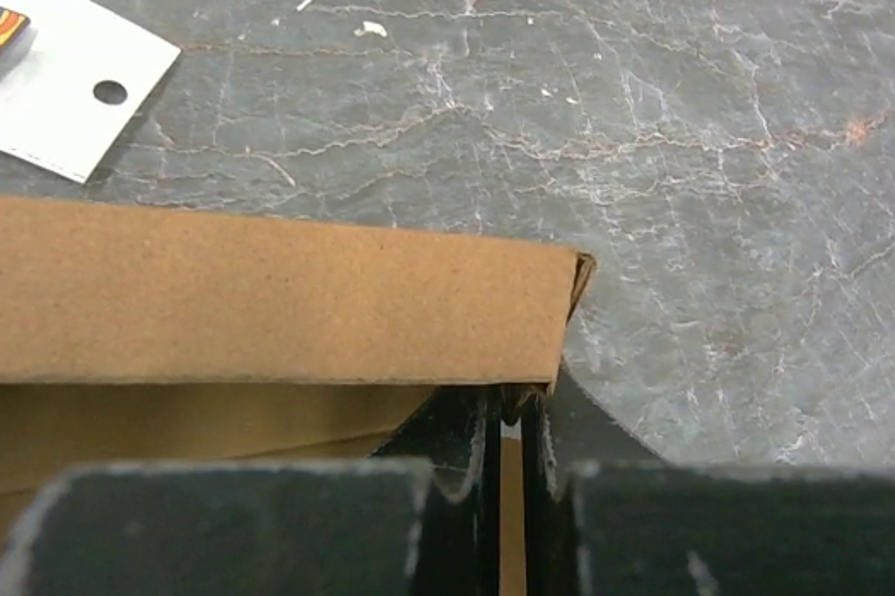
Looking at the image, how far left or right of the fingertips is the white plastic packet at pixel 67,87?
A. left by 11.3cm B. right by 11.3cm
A
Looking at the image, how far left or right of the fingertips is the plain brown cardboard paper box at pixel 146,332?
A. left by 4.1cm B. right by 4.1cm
A
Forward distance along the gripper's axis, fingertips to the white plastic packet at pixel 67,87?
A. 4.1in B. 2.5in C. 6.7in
B
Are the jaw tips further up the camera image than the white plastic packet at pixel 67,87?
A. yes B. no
B
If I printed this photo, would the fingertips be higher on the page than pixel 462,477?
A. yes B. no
A
